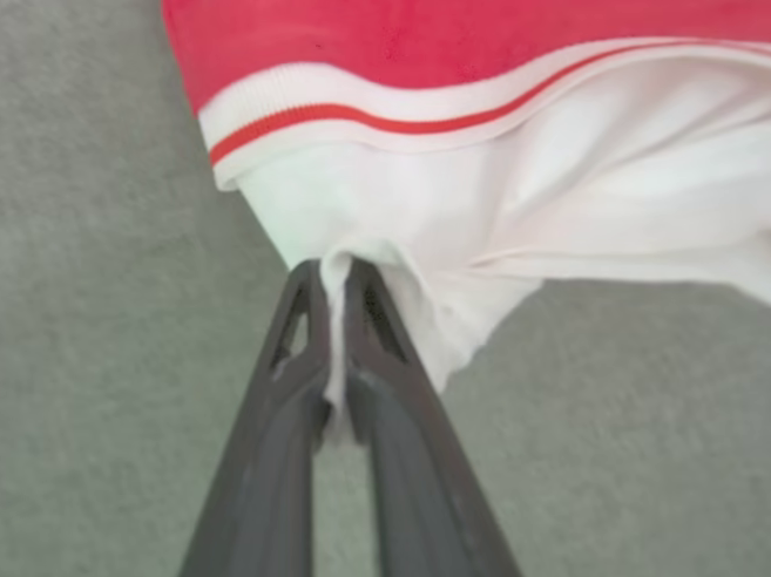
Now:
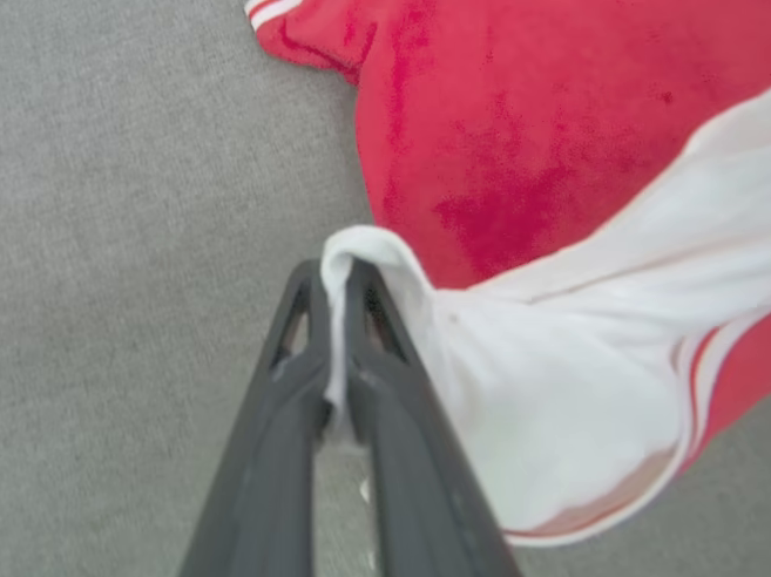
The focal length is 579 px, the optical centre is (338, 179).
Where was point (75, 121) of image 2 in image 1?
out of view
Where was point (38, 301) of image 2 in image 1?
out of view
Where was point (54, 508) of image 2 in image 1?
out of view
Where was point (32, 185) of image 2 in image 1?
out of view
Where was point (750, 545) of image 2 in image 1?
out of view
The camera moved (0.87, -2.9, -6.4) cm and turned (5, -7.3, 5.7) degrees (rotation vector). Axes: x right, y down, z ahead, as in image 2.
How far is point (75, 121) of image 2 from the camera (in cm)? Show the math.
In image 1: out of view, so can't triangulate
Depth ≈ 25.8 cm
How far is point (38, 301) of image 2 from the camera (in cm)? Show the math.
In image 1: out of view, so can't triangulate
Depth ≈ 23.4 cm
